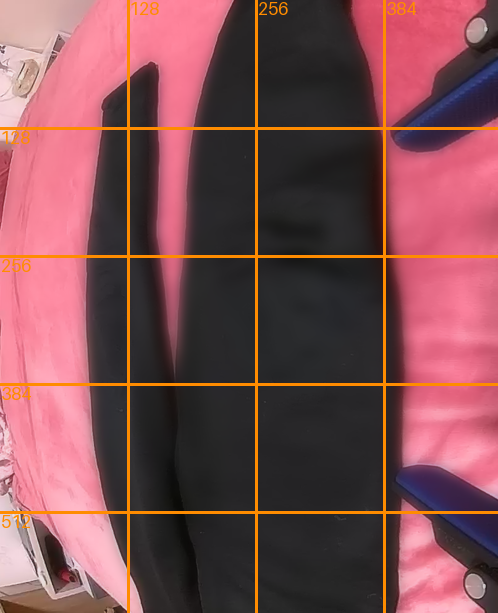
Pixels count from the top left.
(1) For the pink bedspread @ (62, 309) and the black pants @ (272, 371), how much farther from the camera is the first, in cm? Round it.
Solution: 33 centimeters
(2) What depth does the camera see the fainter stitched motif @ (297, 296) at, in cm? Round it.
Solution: 24 centimeters
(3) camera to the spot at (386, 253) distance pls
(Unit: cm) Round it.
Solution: 22 centimeters
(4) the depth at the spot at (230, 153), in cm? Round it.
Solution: 29 centimeters
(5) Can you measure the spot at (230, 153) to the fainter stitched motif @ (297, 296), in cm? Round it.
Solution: 14 centimeters
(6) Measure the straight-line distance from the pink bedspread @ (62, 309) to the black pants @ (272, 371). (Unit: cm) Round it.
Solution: 47 centimeters
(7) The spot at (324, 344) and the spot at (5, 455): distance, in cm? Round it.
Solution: 137 centimeters
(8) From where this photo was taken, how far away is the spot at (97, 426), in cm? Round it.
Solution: 43 centimeters
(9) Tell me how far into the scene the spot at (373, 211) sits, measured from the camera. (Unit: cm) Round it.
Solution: 22 centimeters
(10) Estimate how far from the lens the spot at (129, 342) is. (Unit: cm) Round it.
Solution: 37 centimeters
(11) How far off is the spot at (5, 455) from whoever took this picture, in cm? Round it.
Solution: 108 centimeters
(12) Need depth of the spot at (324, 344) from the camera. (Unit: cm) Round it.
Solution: 23 centimeters
